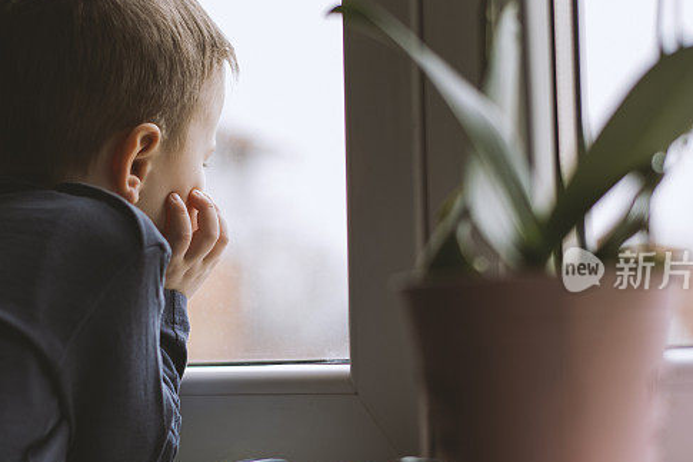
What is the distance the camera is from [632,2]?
0.81 m

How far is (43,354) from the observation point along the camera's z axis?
0.67 m

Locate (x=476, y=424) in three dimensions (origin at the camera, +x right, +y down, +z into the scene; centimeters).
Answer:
(7, 10, 50)

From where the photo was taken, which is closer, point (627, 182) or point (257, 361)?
point (627, 182)

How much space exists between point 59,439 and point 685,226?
487 millimetres

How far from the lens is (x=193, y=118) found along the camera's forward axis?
3.02ft

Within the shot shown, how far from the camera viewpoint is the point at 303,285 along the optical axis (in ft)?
3.25

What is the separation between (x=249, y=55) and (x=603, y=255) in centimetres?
63

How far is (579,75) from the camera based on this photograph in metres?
0.82

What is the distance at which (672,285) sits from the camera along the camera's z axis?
0.53m

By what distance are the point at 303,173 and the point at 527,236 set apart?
0.50 metres

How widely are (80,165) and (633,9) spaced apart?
493mm

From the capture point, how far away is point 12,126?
2.86 ft

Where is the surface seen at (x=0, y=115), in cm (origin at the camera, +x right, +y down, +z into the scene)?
(-32, -11, 88)

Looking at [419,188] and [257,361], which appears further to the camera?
[257,361]

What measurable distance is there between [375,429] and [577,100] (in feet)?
1.08

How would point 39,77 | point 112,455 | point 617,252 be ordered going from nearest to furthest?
1. point 617,252
2. point 112,455
3. point 39,77

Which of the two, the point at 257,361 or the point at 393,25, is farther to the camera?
the point at 257,361

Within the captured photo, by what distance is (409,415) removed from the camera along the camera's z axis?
0.82 meters

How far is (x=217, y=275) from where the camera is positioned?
107 centimetres

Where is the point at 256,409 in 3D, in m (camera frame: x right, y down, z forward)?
(-0.09, 0.17, 0.92)

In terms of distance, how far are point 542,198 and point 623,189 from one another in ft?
0.62

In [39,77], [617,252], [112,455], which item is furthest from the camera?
[39,77]
